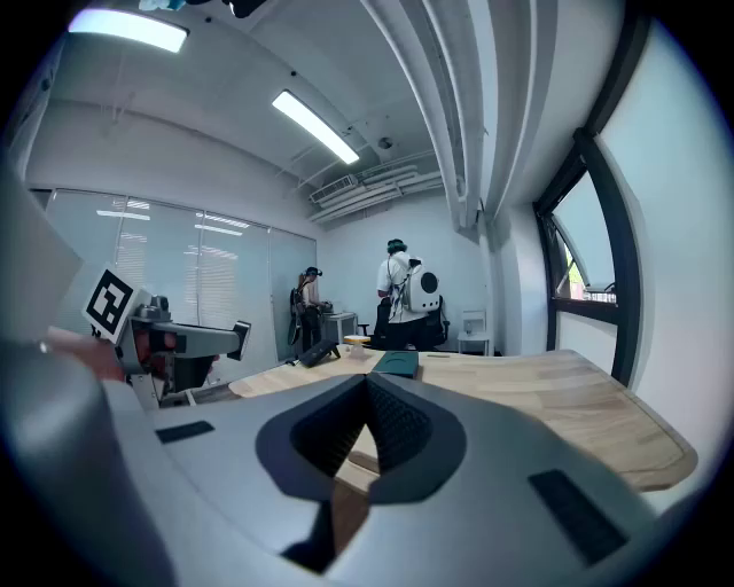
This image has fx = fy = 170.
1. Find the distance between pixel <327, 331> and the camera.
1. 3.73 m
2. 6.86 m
1
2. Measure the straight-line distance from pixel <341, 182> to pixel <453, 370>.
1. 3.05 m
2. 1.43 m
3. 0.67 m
1
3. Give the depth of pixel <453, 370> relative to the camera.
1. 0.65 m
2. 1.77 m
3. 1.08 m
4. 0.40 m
1
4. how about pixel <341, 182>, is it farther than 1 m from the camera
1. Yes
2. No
1
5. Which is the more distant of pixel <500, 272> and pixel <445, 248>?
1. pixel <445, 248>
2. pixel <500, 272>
1
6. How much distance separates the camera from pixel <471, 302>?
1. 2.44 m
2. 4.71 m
1
